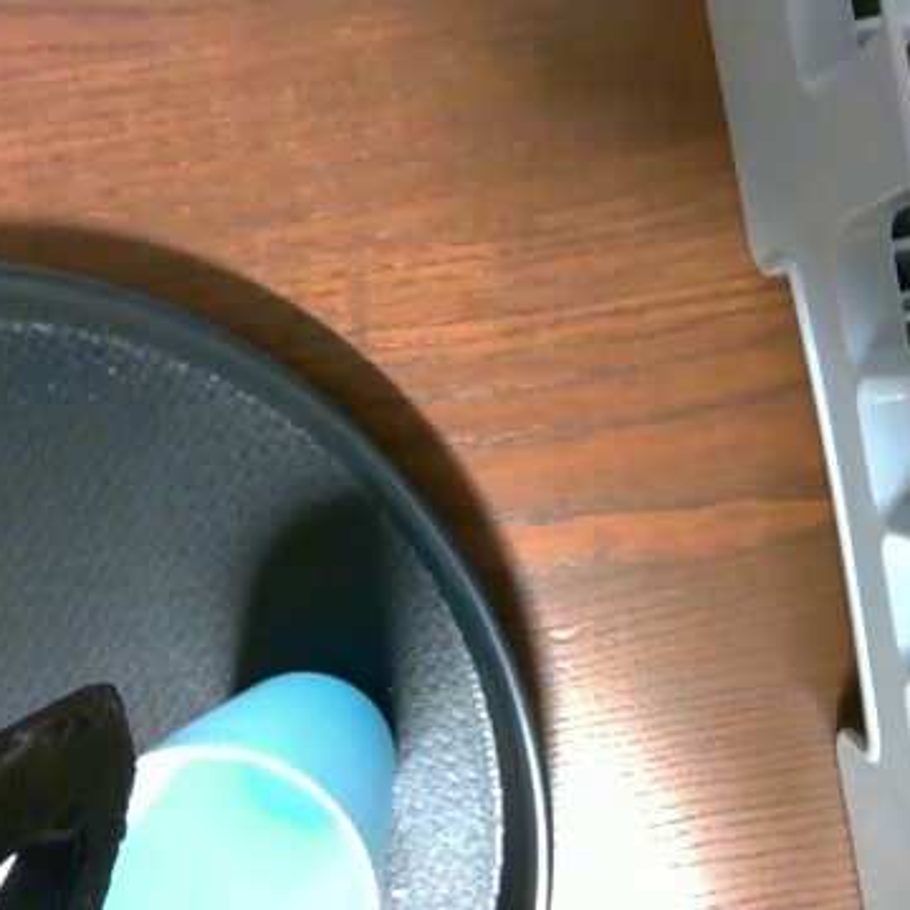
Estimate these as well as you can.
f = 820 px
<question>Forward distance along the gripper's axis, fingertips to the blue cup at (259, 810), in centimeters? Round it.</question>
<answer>I'd say 11 cm.</answer>
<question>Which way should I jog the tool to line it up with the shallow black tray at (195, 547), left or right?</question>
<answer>Left, as far as I can tell.</answer>
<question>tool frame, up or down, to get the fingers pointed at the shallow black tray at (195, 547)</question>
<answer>Move down.</answer>
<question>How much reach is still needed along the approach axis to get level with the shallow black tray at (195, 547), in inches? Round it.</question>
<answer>That'd be 6 in.</answer>
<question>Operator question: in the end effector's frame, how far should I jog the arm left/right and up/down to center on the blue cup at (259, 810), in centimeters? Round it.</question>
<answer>It's 9 cm left and 14 cm down.</answer>
